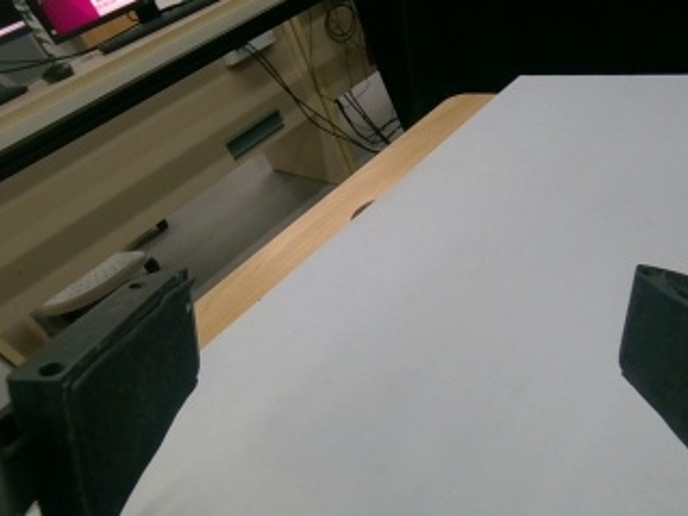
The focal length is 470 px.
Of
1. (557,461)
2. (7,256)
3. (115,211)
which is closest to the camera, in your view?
(557,461)

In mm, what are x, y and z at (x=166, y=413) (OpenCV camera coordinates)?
(-31, 28, 84)

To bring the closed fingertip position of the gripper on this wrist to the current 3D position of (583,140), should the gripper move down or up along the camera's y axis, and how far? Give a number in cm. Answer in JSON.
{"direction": "up", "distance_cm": 10.9}

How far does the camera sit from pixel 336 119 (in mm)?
1702

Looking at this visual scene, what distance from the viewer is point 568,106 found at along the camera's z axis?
44.5 centimetres

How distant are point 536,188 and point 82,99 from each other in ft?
3.632

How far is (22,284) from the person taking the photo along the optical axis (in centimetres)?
120.4

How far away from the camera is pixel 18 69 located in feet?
5.486

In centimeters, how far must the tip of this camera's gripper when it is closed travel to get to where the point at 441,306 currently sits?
20.6

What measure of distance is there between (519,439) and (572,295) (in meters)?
0.100

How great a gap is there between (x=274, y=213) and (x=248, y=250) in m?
0.213

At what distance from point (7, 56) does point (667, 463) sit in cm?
210.4

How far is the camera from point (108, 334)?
69 millimetres

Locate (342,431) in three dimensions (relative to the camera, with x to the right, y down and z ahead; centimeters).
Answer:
(0.0, 9.8, 26.4)

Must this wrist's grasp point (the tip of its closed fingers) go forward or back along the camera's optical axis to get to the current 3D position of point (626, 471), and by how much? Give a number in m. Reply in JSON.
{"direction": "forward", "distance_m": 0.084}

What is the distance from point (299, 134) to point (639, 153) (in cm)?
158.4

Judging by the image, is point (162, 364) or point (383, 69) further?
point (383, 69)

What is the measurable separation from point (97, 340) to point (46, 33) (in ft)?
5.684

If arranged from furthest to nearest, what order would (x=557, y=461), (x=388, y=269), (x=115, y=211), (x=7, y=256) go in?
(x=115, y=211)
(x=7, y=256)
(x=388, y=269)
(x=557, y=461)

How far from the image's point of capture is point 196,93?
1341mm

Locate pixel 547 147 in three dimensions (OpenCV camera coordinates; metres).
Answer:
(0.181, -0.098, 0.407)

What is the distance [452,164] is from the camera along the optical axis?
440 millimetres

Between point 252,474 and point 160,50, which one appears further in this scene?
point 160,50

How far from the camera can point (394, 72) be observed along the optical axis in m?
1.431

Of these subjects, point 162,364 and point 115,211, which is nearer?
point 162,364

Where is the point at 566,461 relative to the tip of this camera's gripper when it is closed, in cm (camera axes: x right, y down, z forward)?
(8.9, 8.6, 9.7)

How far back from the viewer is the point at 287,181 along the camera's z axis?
2.073 metres
